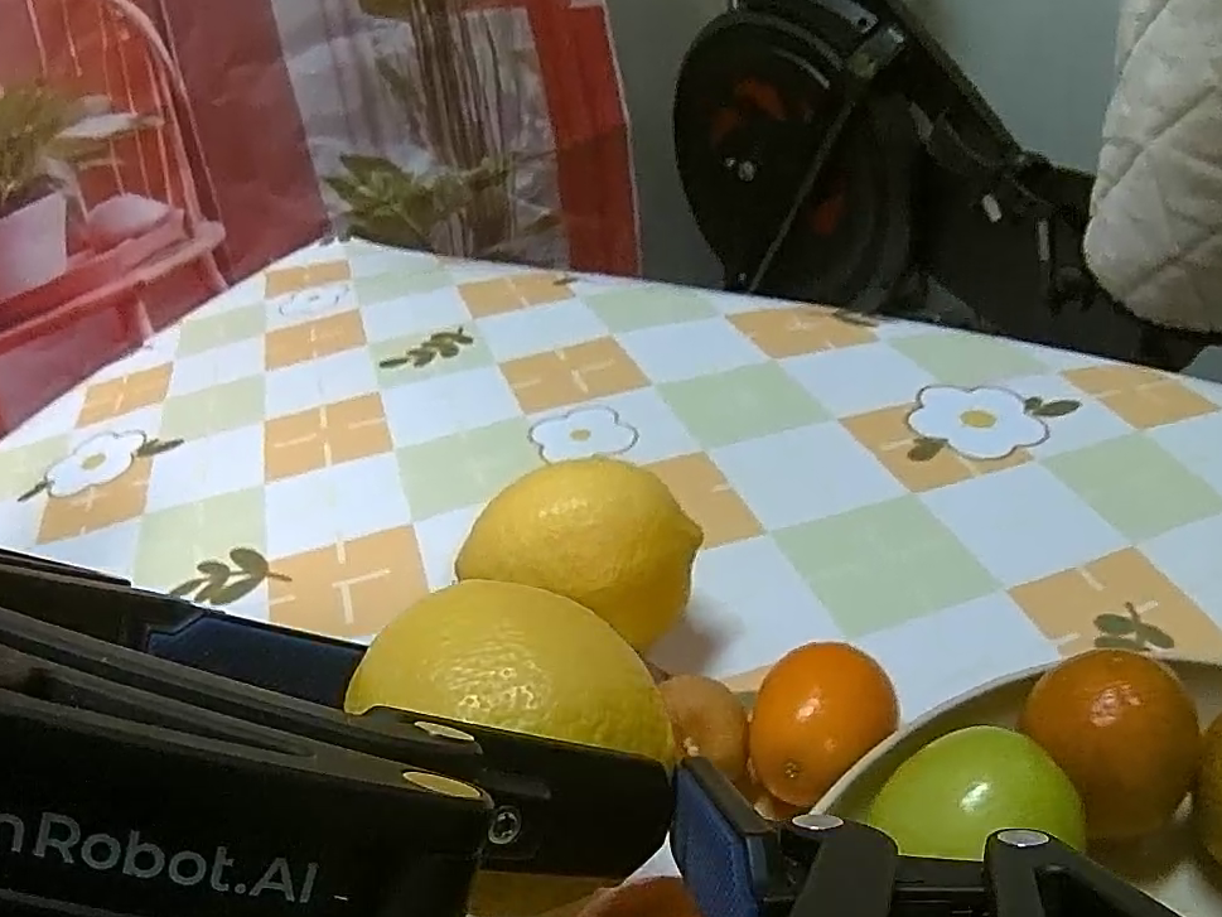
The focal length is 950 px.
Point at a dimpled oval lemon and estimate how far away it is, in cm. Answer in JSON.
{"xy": [599, 534], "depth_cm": 23.6}
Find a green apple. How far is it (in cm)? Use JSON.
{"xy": [984, 778], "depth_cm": 15.9}
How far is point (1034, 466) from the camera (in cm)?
30.2
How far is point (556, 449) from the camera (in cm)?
35.9
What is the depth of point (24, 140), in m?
0.76
